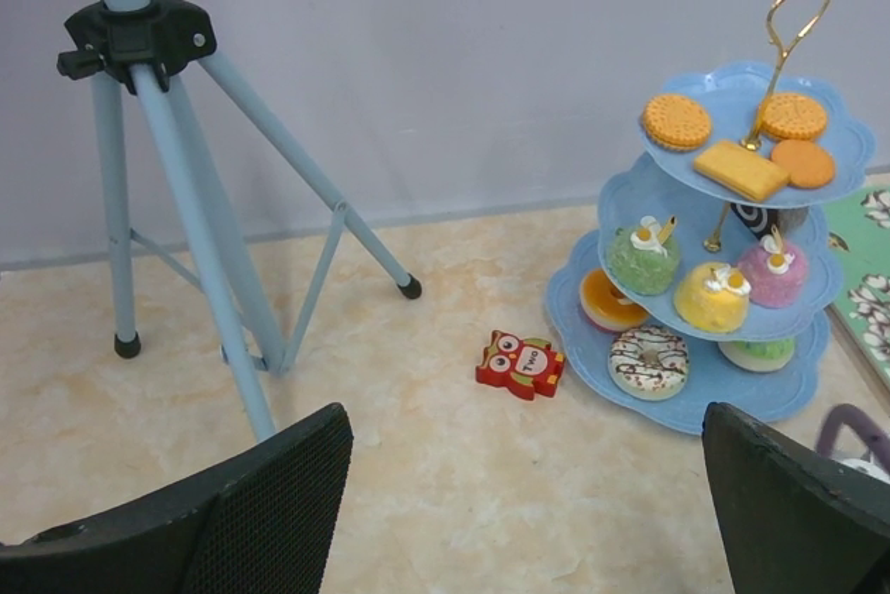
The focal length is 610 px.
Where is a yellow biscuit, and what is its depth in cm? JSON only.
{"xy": [729, 165], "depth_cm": 39.6}
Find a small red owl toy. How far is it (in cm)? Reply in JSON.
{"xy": [522, 366], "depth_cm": 52.3}
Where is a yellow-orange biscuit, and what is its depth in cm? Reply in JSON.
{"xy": [796, 155], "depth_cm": 40.4}
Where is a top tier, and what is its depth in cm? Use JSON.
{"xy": [729, 91], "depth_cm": 44.4}
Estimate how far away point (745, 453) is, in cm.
11.9
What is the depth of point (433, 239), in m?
0.65
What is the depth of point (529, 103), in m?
0.62
